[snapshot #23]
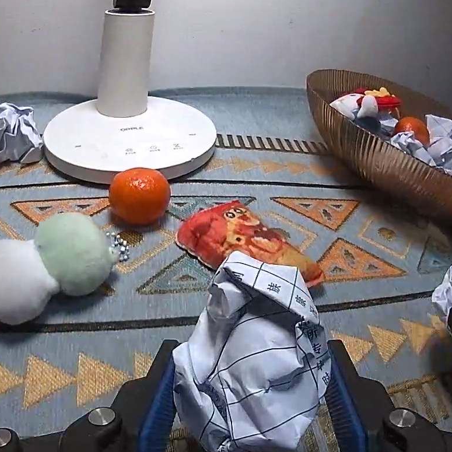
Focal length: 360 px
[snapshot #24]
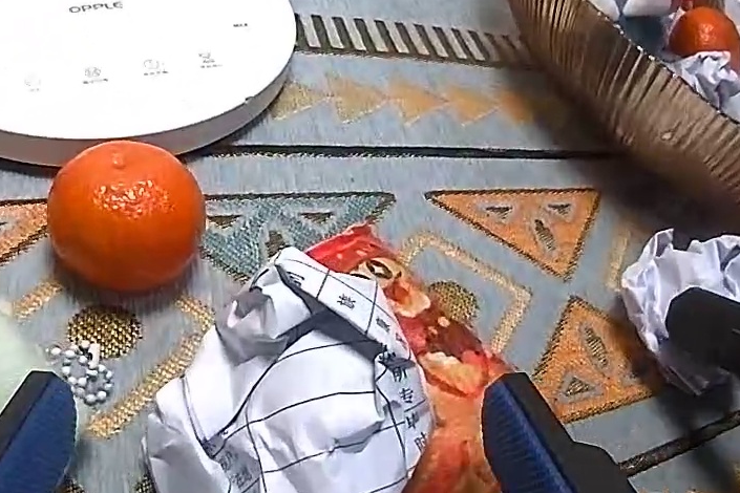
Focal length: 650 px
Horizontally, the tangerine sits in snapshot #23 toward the left.
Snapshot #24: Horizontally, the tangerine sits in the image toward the left.
